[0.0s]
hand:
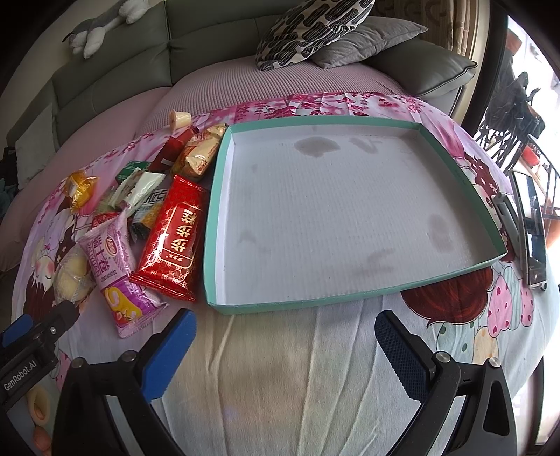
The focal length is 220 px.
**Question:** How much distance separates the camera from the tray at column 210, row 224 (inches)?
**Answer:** 6.7 inches

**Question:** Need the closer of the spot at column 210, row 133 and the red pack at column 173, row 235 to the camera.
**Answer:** the red pack at column 173, row 235

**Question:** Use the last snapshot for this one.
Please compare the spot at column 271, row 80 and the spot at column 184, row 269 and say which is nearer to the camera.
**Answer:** the spot at column 184, row 269

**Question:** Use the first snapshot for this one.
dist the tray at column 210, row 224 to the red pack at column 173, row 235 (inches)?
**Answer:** 1.4 inches

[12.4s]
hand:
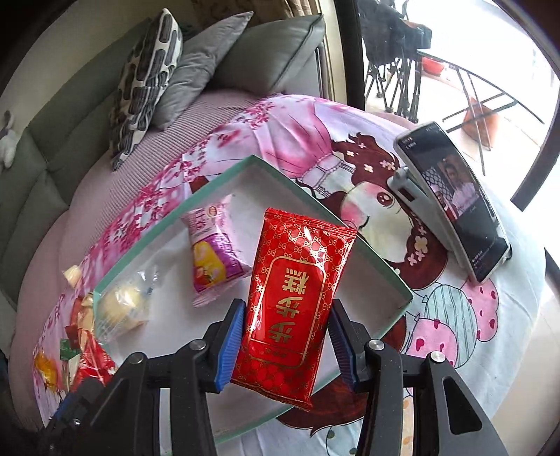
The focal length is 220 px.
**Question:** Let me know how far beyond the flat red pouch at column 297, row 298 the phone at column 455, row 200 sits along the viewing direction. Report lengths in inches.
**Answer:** 1.5 inches

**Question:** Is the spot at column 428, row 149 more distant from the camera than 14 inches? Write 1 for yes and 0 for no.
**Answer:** 0

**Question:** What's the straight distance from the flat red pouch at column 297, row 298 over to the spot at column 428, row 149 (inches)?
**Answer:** 7.2 inches

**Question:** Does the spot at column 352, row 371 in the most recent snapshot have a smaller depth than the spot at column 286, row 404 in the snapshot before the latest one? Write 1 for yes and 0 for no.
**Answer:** 1

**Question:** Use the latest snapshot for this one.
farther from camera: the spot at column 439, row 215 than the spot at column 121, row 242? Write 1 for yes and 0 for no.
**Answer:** 0

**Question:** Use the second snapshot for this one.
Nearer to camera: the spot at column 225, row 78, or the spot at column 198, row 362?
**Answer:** the spot at column 198, row 362

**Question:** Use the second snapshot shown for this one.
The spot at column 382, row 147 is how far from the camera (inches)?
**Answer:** 9.6 inches

